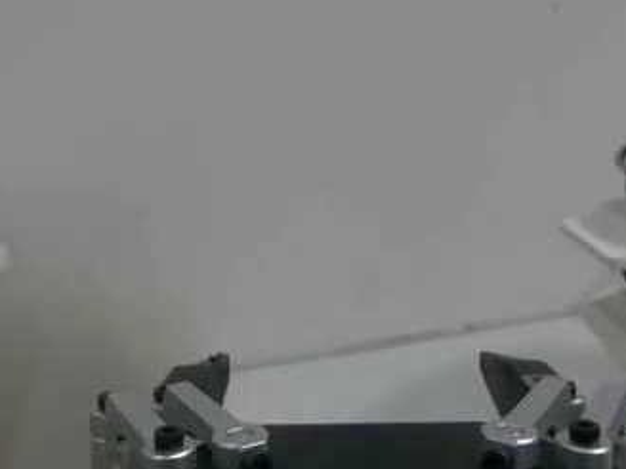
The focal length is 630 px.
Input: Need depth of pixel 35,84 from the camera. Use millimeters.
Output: about 655 mm
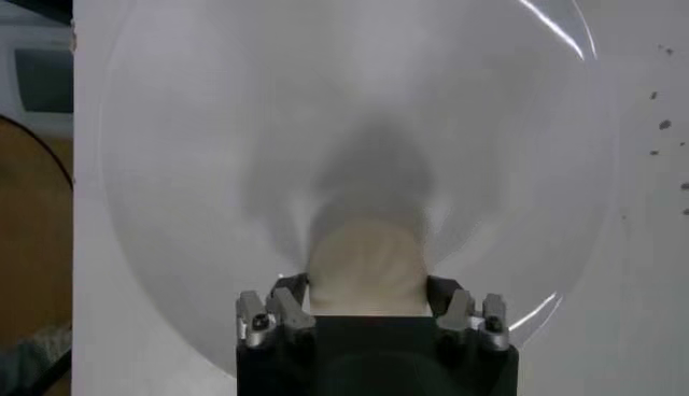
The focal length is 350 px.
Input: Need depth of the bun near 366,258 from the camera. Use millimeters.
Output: about 233 mm
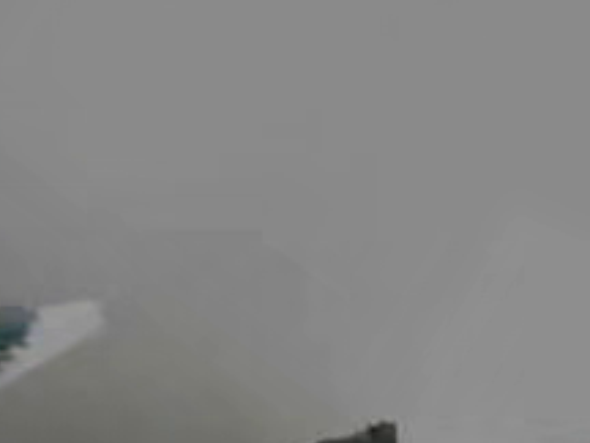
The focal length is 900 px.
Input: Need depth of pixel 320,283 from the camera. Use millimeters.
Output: about 706 mm
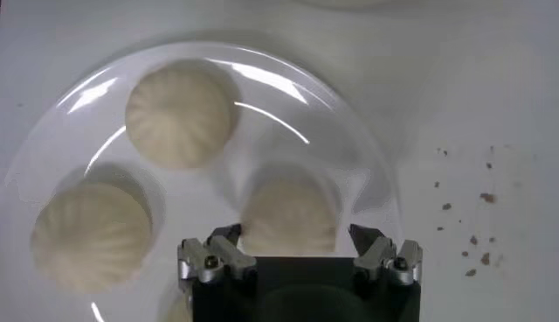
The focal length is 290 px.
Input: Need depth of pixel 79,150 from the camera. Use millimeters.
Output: about 231 mm
